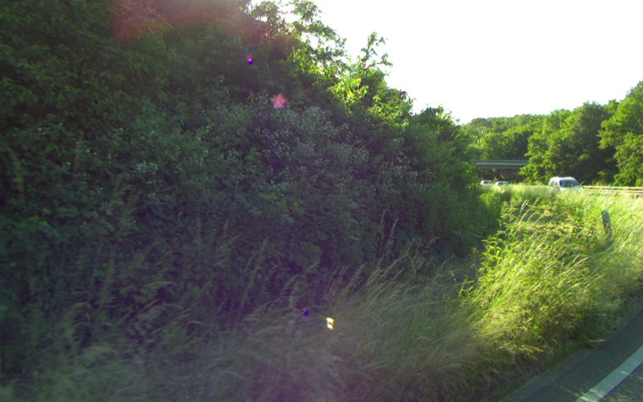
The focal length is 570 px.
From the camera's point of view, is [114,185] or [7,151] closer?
[7,151]

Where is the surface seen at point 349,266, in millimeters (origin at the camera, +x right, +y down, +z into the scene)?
(394, 920, 8362)

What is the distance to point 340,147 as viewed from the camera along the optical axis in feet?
37.8

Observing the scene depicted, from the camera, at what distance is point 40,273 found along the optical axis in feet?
17.5

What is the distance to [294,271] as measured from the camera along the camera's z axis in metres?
8.44

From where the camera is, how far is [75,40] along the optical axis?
6.65 metres

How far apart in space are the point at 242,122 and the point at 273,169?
93 centimetres

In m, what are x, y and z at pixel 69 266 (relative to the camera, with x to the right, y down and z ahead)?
(-2.58, 0.64, 5.65)

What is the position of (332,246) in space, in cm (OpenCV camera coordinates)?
(16, 65, 842)

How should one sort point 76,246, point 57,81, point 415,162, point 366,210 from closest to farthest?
point 76,246, point 57,81, point 366,210, point 415,162

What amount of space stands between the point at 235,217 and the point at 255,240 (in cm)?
39

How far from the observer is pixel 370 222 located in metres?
9.77

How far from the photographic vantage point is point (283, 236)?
309 inches

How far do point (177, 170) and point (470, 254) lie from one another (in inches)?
291

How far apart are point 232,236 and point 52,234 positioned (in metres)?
2.12

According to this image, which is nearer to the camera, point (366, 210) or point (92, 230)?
point (92, 230)

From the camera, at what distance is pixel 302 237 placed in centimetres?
820

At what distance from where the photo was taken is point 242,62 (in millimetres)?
12024

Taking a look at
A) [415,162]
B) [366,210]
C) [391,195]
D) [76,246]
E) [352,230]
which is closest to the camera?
[76,246]

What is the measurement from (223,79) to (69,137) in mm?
6402

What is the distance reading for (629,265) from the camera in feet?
22.5

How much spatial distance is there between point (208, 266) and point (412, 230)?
459 centimetres

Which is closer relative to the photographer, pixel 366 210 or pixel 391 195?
pixel 366 210
